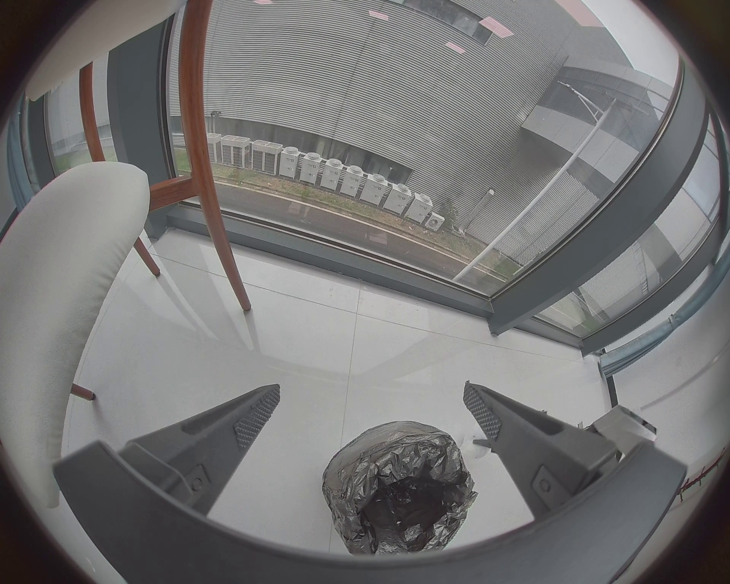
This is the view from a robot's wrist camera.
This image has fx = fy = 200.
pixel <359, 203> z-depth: 0.567 m
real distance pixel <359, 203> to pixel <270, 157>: 0.296 m
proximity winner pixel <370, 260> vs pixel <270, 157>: Pixel <270, 157>
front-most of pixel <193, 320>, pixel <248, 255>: Pixel <193, 320>
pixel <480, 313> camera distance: 0.825 m
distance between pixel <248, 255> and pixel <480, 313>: 0.971 m
